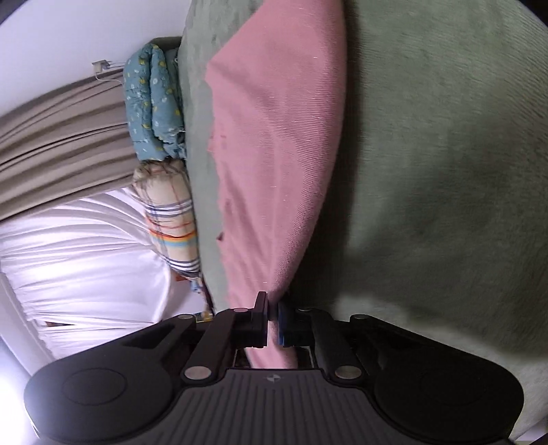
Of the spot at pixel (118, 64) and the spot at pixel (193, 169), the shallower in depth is the spot at pixel (193, 169).
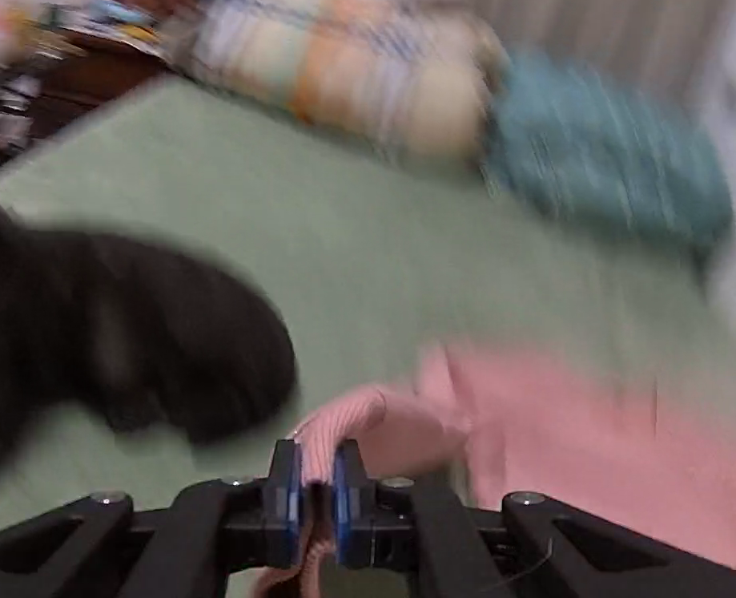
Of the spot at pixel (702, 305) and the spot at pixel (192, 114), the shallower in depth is the spot at pixel (192, 114).
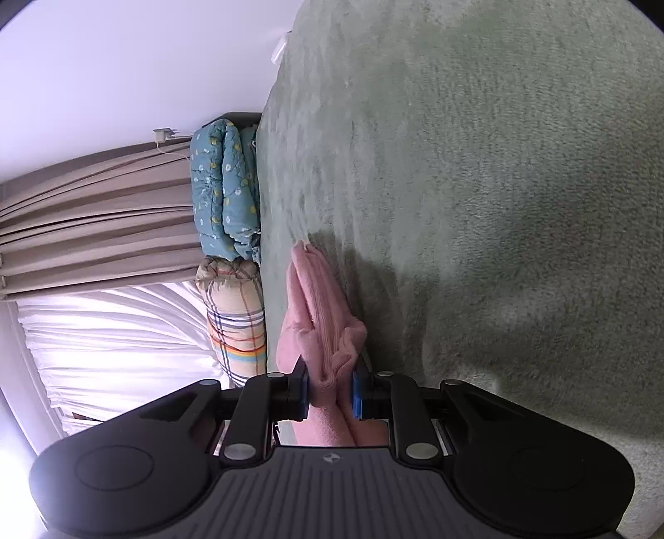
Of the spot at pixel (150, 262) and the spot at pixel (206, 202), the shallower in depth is the spot at pixel (206, 202).
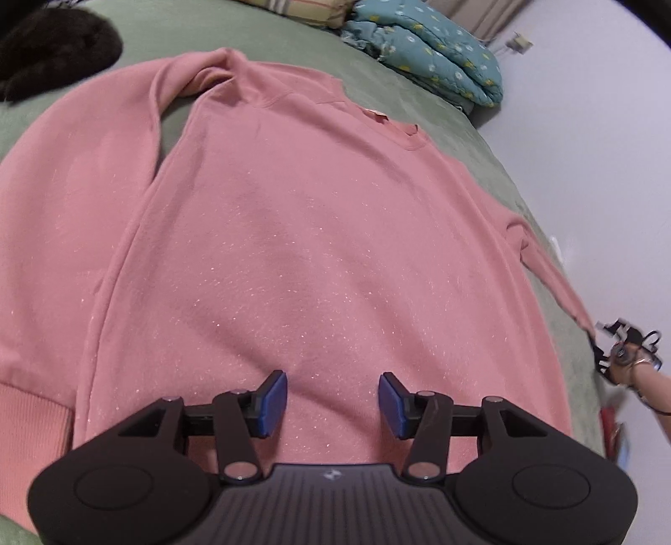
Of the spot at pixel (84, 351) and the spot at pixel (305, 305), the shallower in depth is the spot at pixel (84, 351).
